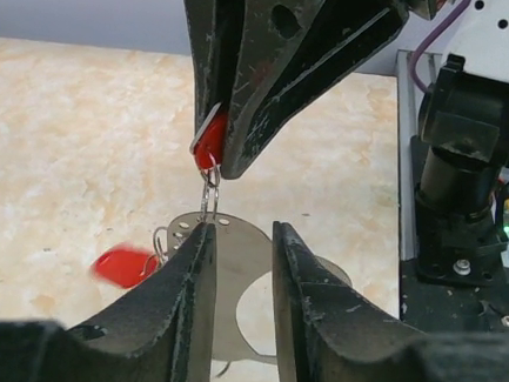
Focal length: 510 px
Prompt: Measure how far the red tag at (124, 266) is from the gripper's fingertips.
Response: ~0.308m.

